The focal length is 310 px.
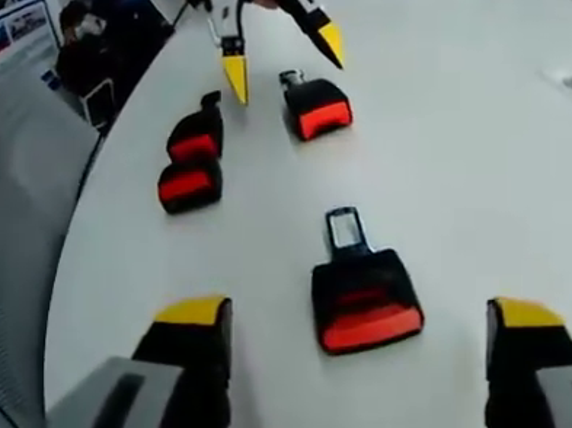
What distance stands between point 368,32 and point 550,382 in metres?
0.492

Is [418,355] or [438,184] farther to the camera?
[438,184]

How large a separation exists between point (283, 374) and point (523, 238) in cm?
16.1

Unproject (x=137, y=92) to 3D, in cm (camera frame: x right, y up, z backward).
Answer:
(-29.0, 21.0, -49.7)

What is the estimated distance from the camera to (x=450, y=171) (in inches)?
7.75

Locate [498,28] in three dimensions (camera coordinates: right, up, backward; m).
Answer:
(0.335, 0.296, -0.338)

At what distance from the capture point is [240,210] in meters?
0.231

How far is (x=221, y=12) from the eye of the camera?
0.247m

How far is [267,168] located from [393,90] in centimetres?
15.4

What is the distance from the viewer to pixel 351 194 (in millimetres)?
211

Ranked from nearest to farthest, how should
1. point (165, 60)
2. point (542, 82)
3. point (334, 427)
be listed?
point (334, 427) < point (542, 82) < point (165, 60)

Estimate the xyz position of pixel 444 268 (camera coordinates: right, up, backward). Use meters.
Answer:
(0.088, -0.034, -0.156)

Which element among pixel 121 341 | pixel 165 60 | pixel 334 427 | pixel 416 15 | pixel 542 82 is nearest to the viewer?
pixel 334 427

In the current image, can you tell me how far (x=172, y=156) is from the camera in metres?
0.263

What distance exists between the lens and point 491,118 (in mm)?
217

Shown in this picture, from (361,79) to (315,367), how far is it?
0.292 metres

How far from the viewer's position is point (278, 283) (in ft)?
0.600

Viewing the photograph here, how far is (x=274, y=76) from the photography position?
1.215ft

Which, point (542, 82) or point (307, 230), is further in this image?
point (542, 82)

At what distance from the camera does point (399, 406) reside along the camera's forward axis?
0.391ft

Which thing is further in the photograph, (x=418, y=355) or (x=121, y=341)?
(x=121, y=341)

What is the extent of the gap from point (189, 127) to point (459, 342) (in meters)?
0.273

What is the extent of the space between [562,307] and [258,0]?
38.2 cm
